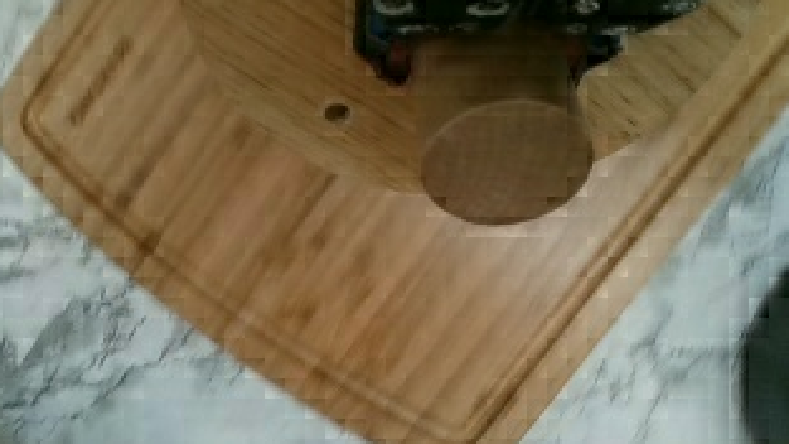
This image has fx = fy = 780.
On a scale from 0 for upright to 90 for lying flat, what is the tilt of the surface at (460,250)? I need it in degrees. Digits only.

89

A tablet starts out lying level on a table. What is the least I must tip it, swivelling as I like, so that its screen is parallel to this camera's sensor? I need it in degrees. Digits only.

5

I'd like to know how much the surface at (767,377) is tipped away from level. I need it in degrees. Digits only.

4

